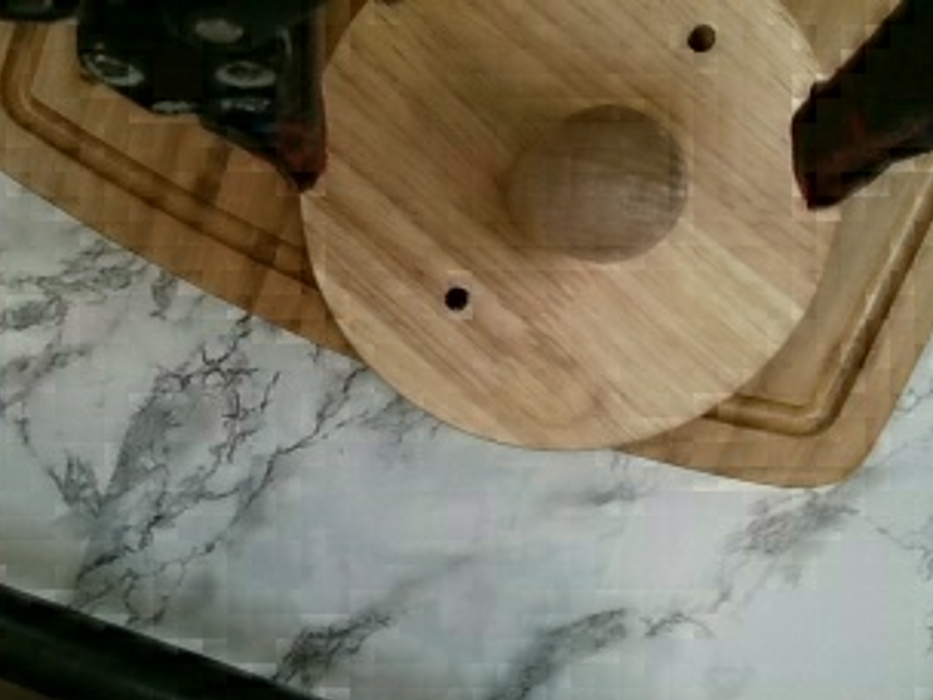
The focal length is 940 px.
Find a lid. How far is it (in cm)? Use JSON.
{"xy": [569, 216], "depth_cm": 18.8}
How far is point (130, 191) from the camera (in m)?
0.283
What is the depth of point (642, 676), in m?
0.319
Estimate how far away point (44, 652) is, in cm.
23.8
